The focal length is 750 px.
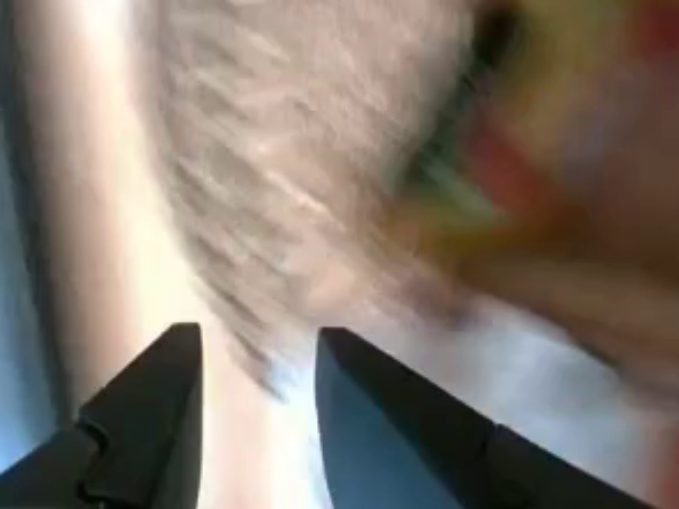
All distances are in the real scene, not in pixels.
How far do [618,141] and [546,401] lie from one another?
57 mm

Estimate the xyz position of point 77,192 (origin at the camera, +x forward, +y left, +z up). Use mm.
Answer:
(307, 113, 27)

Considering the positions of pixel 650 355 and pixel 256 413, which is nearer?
pixel 650 355

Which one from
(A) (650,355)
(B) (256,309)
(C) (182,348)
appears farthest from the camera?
(B) (256,309)

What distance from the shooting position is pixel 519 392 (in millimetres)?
175

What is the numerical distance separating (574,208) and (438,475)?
11.7 cm

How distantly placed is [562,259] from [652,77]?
41 millimetres

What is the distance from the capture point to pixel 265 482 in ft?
0.986

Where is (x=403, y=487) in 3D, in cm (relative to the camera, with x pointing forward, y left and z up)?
(7.7, -0.6, -2.3)

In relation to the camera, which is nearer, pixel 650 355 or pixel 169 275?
pixel 650 355

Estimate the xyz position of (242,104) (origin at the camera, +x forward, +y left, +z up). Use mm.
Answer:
(252, 33, 51)

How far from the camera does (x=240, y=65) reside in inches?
9.75

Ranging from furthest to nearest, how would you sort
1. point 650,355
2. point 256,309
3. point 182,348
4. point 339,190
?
point 256,309
point 339,190
point 650,355
point 182,348

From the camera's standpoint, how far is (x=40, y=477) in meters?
0.059

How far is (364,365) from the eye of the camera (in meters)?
0.094

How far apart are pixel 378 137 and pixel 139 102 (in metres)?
0.100

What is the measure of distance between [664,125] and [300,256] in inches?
5.00

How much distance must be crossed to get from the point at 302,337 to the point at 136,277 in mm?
81

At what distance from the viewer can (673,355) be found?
6.61 inches

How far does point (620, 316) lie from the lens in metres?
0.167

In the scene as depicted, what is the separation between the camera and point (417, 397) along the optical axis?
8.5 cm

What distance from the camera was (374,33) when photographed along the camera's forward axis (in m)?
0.222

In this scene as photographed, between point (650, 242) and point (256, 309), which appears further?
point (256, 309)
